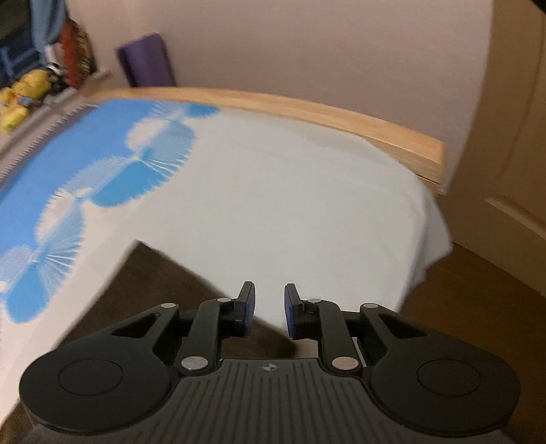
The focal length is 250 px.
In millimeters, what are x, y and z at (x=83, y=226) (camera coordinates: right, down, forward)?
(-326, -6, 354)

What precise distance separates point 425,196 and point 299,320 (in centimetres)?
30.2

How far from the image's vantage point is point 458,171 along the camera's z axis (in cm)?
61.5

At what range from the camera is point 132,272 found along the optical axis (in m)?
0.28

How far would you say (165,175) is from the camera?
400mm

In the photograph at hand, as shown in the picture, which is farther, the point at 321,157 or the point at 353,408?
the point at 321,157

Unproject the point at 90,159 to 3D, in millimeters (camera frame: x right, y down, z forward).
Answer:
(-455, -178, 508)

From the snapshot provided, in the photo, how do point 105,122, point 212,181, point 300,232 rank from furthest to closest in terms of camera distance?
point 105,122, point 212,181, point 300,232

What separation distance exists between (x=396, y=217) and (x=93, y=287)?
1.323 ft

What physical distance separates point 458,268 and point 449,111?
21.49 inches

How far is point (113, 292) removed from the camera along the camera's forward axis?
0.857 feet

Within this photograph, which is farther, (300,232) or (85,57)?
(85,57)

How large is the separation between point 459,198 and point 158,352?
898 millimetres

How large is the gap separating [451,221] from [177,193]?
2.831ft

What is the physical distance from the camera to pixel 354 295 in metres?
0.23

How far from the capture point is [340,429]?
3.6 cm

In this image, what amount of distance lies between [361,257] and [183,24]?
1118mm

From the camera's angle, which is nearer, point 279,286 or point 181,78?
point 279,286

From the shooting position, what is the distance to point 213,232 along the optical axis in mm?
307

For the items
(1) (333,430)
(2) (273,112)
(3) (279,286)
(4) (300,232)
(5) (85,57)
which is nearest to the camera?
(1) (333,430)

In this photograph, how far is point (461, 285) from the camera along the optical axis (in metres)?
0.70

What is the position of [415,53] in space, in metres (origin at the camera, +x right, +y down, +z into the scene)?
(0.374, -0.459, 0.469)

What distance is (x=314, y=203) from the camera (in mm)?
317
